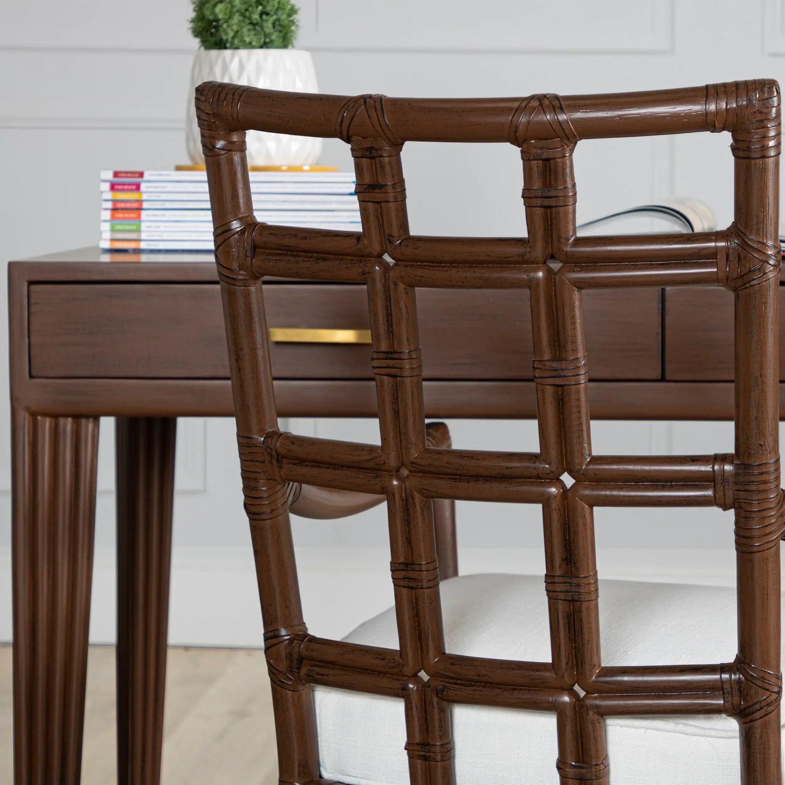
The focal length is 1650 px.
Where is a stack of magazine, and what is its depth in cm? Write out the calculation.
Position in the image: (189, 206)
Edge pixels: (102, 213), (354, 197)
Apparent size = √((354 - 102)² + (213 - 197)²) = 253 px
Physical size ≈ 25.7 cm
Distance from the camera = focal length × physical size / apparent size = 1650 × 25.7 / 253 = 167.6 cm
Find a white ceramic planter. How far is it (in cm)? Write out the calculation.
Position in the image: (265, 77)
Edge pixels: (212, 50), (314, 161)
Apparent size = √((314 - 212)² + (161 - 50)²) = 151 px
Physical size ≈ 16.4 cm
Distance from the camera = focal length × physical size / apparent size = 1650 × 16.4 / 151 = 179.2 cm
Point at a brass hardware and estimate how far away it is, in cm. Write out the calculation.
Position in the image: (318, 335)
Edge pixels: (269, 334), (370, 337)
Apparent size = √((370 - 269)² + (337 - 334)²) = 101 px
Physical size ≈ 9.3 cm
Distance from the camera = focal length × physical size / apparent size = 1650 × 9.3 / 101 = 151.9 cm
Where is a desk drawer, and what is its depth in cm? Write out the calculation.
Position in the image: (199, 330)
Edge pixels: (34, 330), (655, 335)
Apparent size = √((655 - 34)² + (335 - 330)²) = 621 px
Physical size ≈ 57.9 cm
Distance from the camera = focal length × physical size / apparent size = 1650 × 57.9 / 621 = 153.8 cm
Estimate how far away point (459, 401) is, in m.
1.521
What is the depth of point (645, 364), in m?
1.505
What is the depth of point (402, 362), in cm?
122.6
